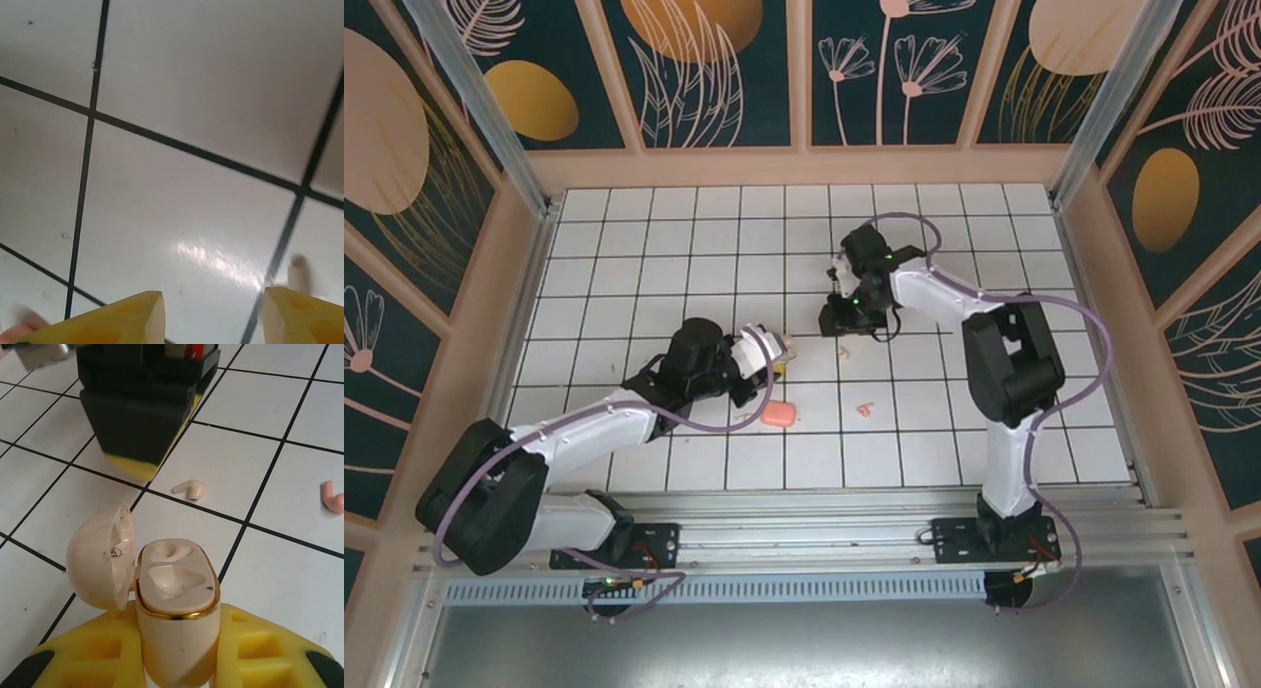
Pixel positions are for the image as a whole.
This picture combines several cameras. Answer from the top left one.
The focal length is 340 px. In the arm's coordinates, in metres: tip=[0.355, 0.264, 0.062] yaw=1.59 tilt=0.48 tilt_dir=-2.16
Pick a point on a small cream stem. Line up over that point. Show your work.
Small cream stem: at (299, 272)
Spot straight below the gripper: (258, 245)
Offset right in the image ≈ 0.017 m
Offset up in the image ≈ -0.009 m
Image right, in the arm's axes = (cos(yaw), sin(yaw)) = (cos(1.59), sin(1.59)) = (-0.019, 1.000)
Image up, in the arm's axes = (-sin(yaw), cos(yaw)) = (-1.000, -0.019)
Move = offset right × image right + offset up × image up = 0.017 × (-0.019, 1.000) + (-0.009) × (-1.000, -0.019) = (0.009, 0.017) m
Target = tip + move = (0.355, 0.264) + (0.009, 0.017) = (0.364, 0.281) m
Distance to move = √(0.009² + 0.017²) = 0.019 m
Already lined up (within 0.02 m)? 0.019 < 0.02, so yes
